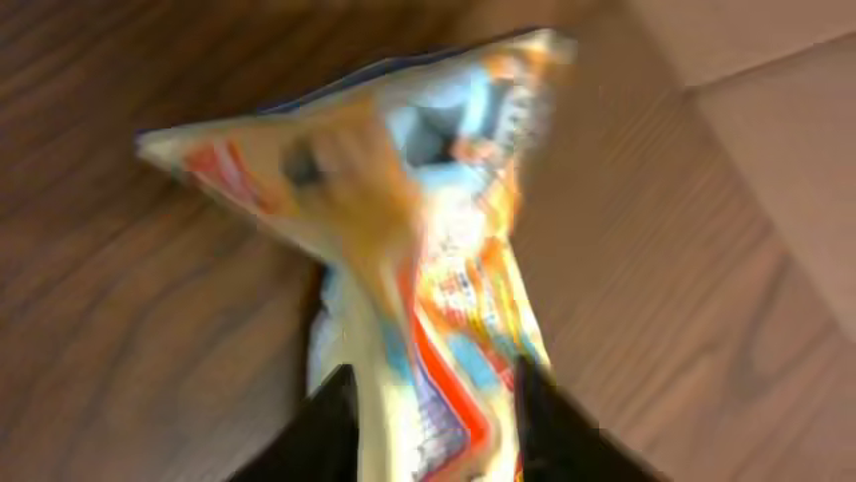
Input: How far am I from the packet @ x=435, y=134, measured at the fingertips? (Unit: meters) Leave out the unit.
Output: 0.114
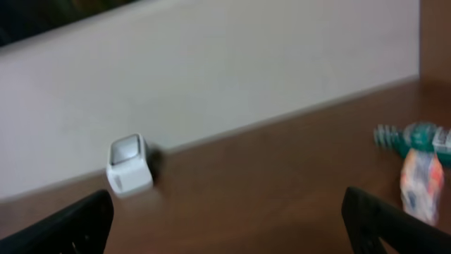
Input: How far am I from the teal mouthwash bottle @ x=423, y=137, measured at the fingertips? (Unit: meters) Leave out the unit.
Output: 0.391
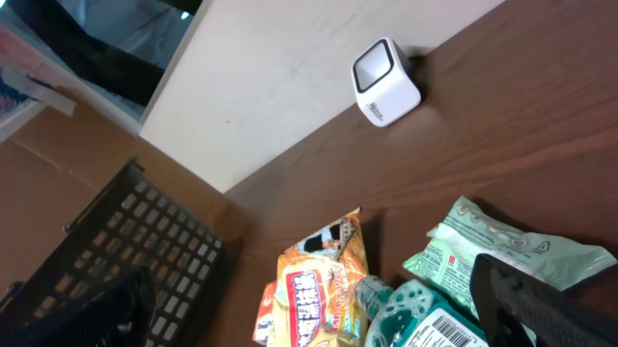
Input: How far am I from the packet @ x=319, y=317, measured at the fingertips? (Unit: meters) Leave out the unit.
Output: 0.239
